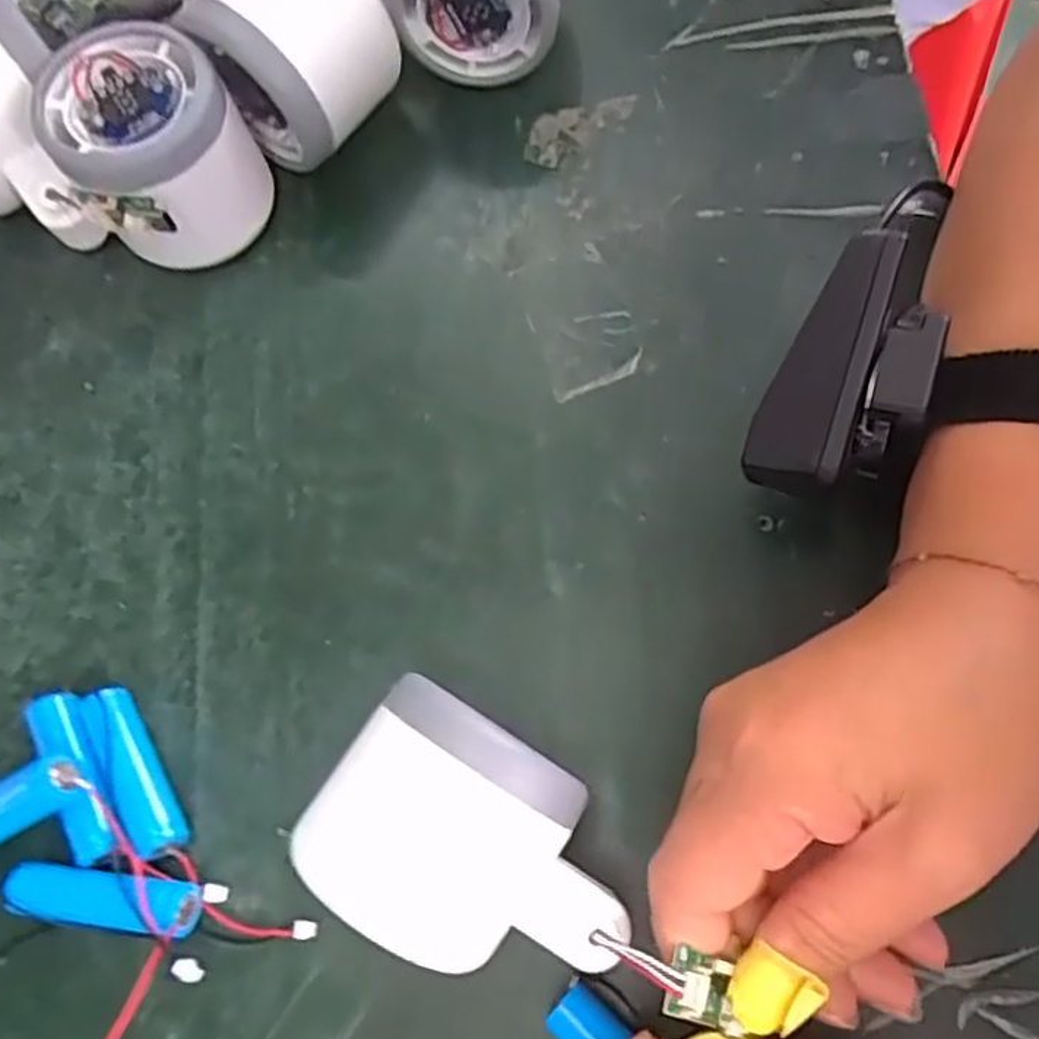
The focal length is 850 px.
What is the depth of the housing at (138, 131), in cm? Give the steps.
Opposite edges: (85, 33), (216, 267)
True span: about 9.2 cm
Span in the image = sqrt((216 - 85)^2 + (267 - 33)^2) = 268 px
Depth = focal length * true span / span in the image = 850 * 9.2 / 268 = 29.2 cm
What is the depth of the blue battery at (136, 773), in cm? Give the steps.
Opposite edges: (94, 692), (166, 854)
True span: about 5.2 cm
Span in the image = sqrt((166 - 94)^2 + (854 - 692)^2) = 177 px
Depth = focal length * true span / span in the image = 850 * 5.2 / 177 = 25.0 cm
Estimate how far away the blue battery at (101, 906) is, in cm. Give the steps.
Opposite edges: (2, 889), (201, 912)
True span: about 5.6 cm
Span in the image = sqrt((201 - 2)^2 + (912 - 889)^2) = 200 px
Depth = focal length * true span / span in the image = 850 * 5.6 / 200 = 23.8 cm
